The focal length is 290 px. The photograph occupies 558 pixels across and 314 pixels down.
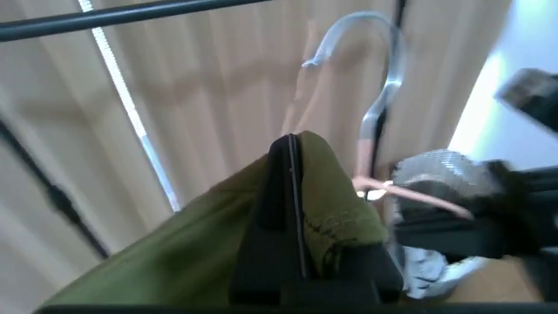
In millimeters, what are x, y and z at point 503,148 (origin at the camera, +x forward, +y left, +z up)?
(1291, -1036, 25)

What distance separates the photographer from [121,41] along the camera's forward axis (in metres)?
0.65

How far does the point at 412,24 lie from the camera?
0.96 m

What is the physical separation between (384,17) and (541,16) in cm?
60.2

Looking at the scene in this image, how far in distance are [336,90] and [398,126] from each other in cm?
43.1

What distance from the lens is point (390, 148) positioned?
51.51 inches

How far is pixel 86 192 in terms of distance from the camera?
33.58 inches

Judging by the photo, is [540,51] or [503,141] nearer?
[540,51]

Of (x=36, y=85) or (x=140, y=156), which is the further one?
(x=140, y=156)

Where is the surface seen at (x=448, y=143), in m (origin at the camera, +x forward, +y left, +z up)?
(1.512, -0.919, 0.058)

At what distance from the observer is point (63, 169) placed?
2.566 ft

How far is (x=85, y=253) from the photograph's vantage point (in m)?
1.00

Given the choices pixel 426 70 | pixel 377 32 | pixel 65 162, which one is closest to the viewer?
pixel 65 162

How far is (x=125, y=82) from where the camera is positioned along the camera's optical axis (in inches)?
27.51

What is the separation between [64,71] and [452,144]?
1.64 m

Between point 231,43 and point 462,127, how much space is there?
1251 millimetres

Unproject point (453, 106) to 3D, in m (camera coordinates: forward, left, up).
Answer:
(1.337, -0.836, 0.223)

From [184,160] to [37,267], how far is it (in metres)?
0.65

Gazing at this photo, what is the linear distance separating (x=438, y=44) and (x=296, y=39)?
1.944ft

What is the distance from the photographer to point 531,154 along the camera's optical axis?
1.21 m

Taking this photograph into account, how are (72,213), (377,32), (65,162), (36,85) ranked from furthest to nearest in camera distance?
1. (377,32)
2. (65,162)
3. (36,85)
4. (72,213)

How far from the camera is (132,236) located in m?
1.03

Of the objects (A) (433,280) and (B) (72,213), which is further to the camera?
(A) (433,280)
